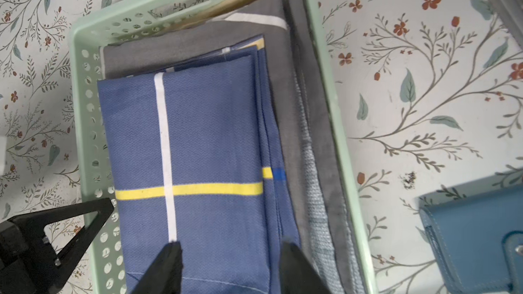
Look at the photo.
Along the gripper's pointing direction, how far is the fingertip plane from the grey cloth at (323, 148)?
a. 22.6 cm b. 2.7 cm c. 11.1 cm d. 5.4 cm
c
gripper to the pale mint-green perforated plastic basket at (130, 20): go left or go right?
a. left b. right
a
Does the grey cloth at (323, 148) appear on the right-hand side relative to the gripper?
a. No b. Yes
b
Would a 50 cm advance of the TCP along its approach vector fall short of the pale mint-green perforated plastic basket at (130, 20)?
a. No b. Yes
a
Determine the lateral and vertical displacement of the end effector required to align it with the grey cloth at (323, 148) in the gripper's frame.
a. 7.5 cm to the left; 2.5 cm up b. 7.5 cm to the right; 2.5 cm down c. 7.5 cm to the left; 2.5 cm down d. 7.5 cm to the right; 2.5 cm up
b
